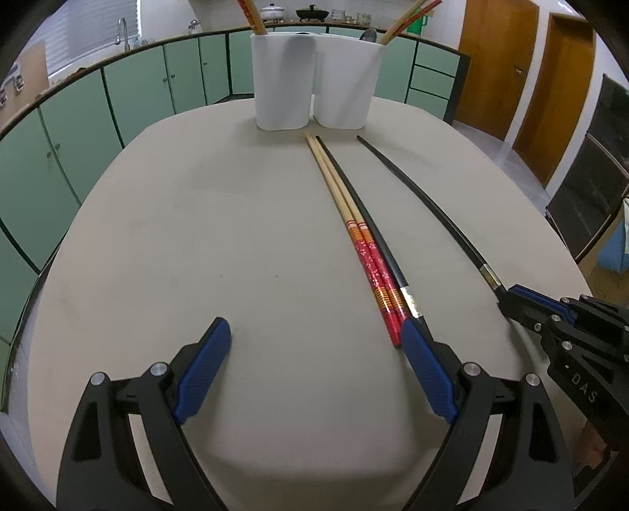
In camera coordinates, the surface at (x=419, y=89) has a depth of 1.549 m.
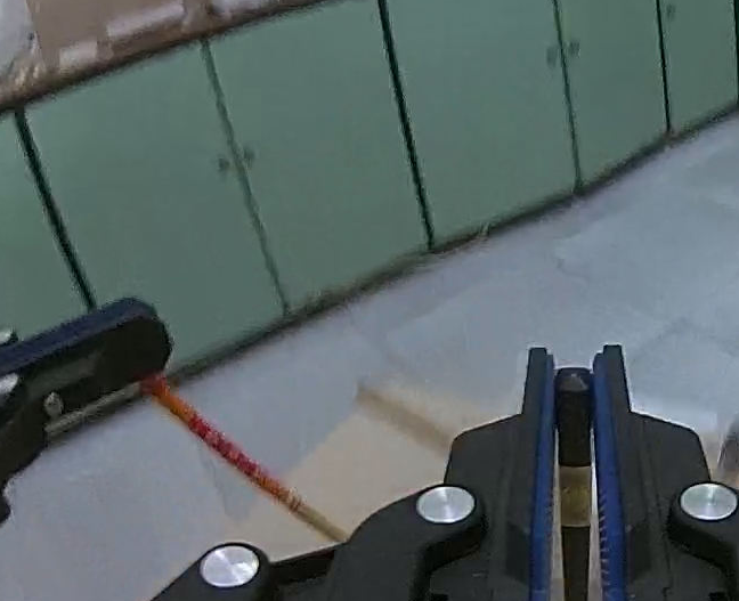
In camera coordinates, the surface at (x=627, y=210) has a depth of 1.891 m.
